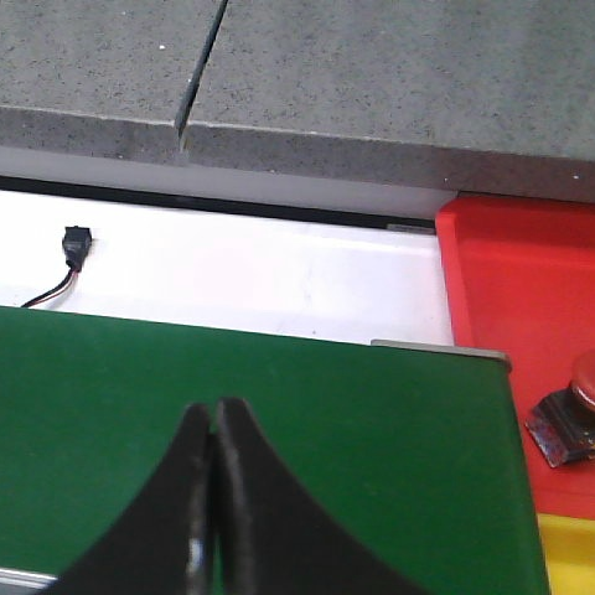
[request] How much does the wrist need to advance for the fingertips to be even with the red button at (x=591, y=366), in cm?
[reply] ~20.7 centimeters
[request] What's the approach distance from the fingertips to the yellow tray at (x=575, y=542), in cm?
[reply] ~16.7 centimeters
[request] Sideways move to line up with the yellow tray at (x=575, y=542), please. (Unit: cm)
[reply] 19.4 centimeters right
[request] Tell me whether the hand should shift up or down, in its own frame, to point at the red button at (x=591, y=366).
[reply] Down
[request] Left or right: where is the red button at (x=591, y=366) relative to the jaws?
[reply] Right
